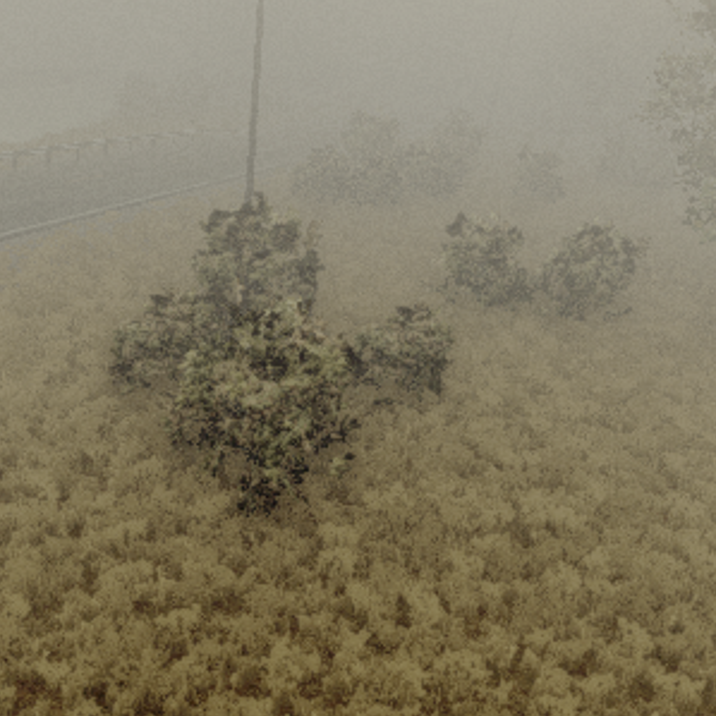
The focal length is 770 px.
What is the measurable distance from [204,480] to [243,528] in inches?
67.5

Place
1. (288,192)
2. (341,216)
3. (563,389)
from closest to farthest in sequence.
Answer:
1. (563,389)
2. (341,216)
3. (288,192)

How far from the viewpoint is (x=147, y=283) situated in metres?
22.6

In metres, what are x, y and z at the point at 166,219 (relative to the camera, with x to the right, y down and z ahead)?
(-6.93, -5.20, 28.62)

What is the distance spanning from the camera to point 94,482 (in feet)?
44.2

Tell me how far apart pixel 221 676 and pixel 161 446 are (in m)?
5.04

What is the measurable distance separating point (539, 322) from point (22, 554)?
49.8 feet

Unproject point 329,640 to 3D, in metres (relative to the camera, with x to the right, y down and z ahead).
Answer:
(-0.33, 3.69, 10.47)

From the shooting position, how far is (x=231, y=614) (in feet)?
35.9

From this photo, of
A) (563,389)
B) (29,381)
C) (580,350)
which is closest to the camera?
(29,381)

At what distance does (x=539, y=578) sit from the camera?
10.9m

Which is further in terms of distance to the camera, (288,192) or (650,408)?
(288,192)

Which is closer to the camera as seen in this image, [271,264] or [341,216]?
[271,264]

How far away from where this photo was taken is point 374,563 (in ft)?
36.1

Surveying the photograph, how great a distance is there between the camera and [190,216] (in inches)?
1181

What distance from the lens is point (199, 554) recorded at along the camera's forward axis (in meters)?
11.5

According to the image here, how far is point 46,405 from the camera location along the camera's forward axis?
52.5 feet

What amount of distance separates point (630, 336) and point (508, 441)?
7984mm

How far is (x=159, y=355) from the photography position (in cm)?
1582

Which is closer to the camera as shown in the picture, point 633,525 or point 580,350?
point 633,525

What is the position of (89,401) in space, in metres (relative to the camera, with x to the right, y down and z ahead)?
(-5.40, 0.81, 16.31)
